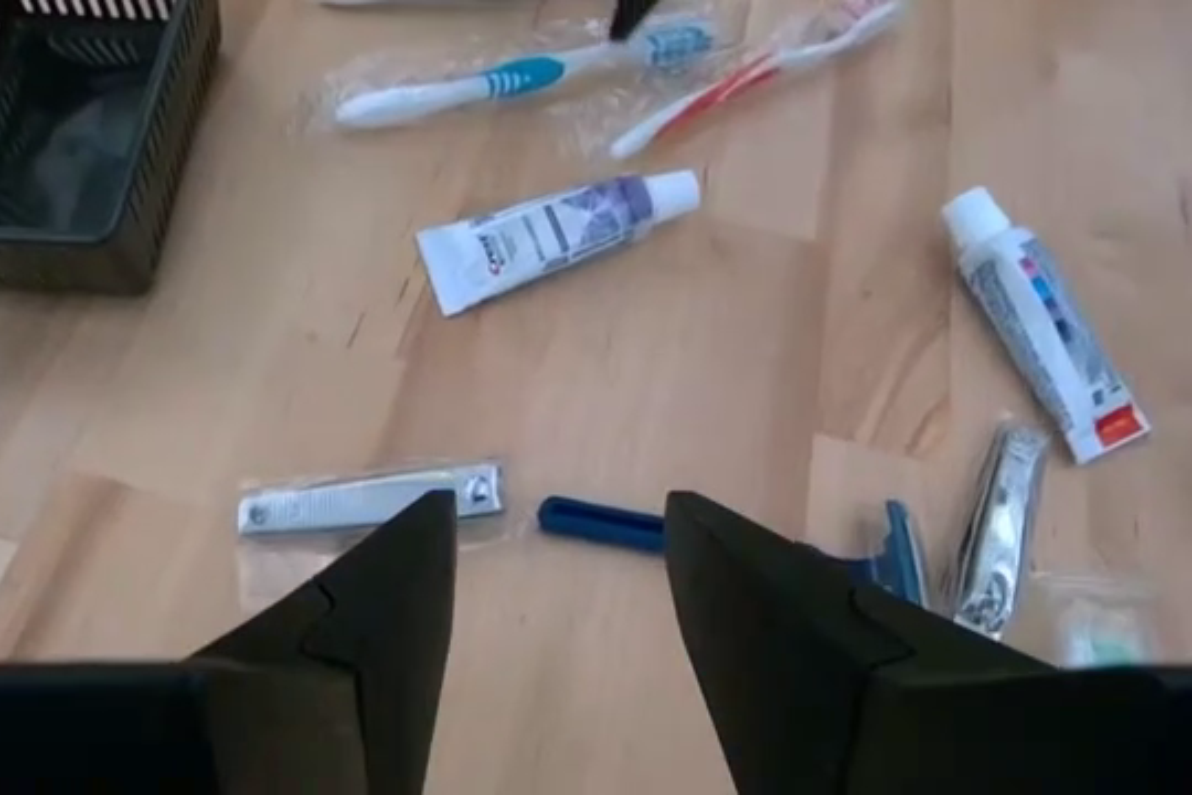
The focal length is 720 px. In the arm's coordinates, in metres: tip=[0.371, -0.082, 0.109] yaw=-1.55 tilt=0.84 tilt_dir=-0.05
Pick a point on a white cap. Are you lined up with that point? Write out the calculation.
White cap: pixel (972, 213)
Going straight down, the gripper lands at: (508, 648)
Error right in the picture ≈ 0.168 m
Error up in the picture ≈ 0.147 m
Picture right, in the arm's axes = (cos(yaw), sin(yaw)) = (cos(-1.55), sin(-1.55)) = (0.021, -1.000)
Picture up, in the arm's axes = (-sin(yaw), cos(yaw)) = (1.000, 0.021)
Move = error right · picture right + error up · picture up = 0.168 · (0.021, -1.000) + 0.147 · (1.000, 0.021) = (0.151, -0.165) m
New position = tip + move = (0.371, -0.082) + (0.151, -0.165) = (0.522, -0.247) m
Distance to move = √(0.151² + (-0.165)²) = 0.224 m
Lined up (within 0.02 m)? 0.224 ≥ 0.02, so no
